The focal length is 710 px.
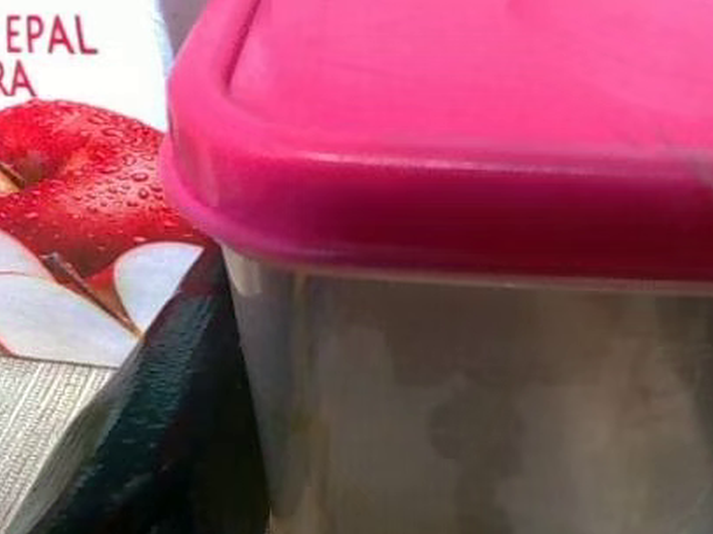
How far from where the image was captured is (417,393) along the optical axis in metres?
0.062

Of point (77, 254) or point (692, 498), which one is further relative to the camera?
point (77, 254)

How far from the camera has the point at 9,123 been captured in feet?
0.317

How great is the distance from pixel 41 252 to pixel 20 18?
3.3cm

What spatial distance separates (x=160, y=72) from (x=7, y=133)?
2.5cm

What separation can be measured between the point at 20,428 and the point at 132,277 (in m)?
0.028

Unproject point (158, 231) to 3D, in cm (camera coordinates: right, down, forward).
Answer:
(-2.7, -0.5, 10.0)

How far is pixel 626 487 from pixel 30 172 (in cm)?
8.4

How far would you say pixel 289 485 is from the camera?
0.075m

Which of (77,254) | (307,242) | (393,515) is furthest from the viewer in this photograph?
(77,254)

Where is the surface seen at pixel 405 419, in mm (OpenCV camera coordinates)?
(4, 14, 65)

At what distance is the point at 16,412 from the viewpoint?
0.112m

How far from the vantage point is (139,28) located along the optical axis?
0.086 meters

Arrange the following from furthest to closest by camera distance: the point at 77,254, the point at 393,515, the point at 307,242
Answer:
the point at 77,254 > the point at 393,515 > the point at 307,242

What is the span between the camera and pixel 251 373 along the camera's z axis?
66mm

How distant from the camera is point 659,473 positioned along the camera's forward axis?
67 millimetres

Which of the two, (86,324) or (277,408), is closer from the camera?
(277,408)

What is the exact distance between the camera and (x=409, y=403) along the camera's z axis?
63 mm

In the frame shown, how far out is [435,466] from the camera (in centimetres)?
6.9

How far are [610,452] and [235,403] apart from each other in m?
0.035

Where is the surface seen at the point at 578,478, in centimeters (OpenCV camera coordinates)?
(2.1, 2.0, 6.9)

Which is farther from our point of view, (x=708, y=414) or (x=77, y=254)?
(x=77, y=254)

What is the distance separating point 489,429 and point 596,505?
0.054ft
